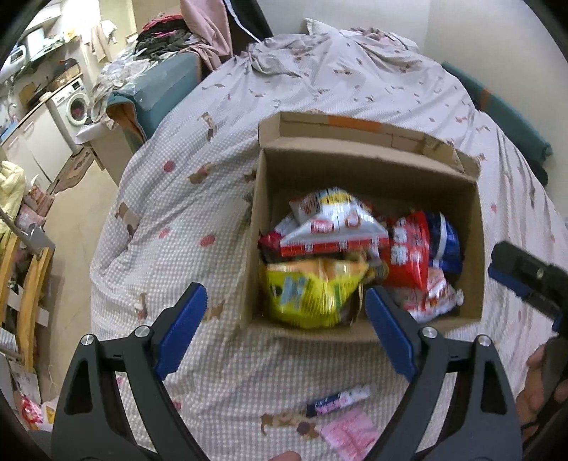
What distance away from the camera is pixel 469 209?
8.46 inches

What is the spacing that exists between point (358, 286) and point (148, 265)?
12.03 inches

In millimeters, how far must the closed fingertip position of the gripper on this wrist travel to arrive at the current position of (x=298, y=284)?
56

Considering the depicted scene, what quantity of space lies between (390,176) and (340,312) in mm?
168

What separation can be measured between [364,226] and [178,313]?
169mm

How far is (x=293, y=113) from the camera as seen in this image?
1.149 feet

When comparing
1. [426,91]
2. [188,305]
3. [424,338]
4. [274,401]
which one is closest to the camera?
[424,338]

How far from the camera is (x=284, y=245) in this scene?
20.1cm

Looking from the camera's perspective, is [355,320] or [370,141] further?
[370,141]

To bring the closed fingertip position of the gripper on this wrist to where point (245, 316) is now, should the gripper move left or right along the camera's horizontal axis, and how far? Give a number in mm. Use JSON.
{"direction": "left", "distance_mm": 35}

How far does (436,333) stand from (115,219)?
0.441 m

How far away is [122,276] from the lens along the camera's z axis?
29.0cm

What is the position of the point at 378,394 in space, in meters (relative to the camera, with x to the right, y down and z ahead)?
(0.114, 0.206, 0.192)

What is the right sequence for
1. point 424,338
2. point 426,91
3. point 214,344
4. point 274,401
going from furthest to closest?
1. point 426,91
2. point 214,344
3. point 274,401
4. point 424,338

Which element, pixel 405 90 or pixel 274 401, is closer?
pixel 274 401

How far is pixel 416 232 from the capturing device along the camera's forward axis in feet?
0.767

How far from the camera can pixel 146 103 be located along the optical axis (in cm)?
31.1

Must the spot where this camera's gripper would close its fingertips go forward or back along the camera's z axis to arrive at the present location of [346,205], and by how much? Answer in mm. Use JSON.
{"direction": "forward", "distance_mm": 73}

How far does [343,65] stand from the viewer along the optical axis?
2.429 ft

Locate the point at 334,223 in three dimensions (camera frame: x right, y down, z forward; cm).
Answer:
(4.5, -0.4, 19.6)

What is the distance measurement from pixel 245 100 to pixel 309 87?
231 mm

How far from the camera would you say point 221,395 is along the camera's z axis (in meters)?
0.190

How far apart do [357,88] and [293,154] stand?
654 millimetres

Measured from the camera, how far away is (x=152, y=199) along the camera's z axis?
0.343m

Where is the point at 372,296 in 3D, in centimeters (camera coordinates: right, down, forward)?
(4.3, 3.4, 9.8)

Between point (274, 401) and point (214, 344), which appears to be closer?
point (274, 401)

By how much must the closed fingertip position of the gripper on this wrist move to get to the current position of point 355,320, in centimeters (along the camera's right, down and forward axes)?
(7.2, 6.0, 7.1)
